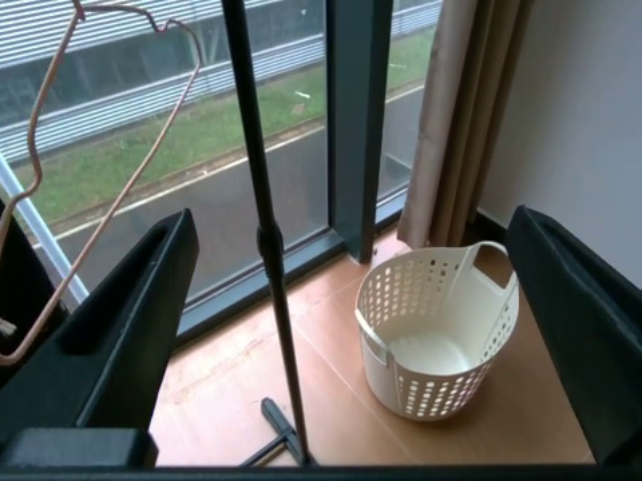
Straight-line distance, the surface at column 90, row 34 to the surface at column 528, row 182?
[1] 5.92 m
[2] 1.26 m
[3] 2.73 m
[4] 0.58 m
2
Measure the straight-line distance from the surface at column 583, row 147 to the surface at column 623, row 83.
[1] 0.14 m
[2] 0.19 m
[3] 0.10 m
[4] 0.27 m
2
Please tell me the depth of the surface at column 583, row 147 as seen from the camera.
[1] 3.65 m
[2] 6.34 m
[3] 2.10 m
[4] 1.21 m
4
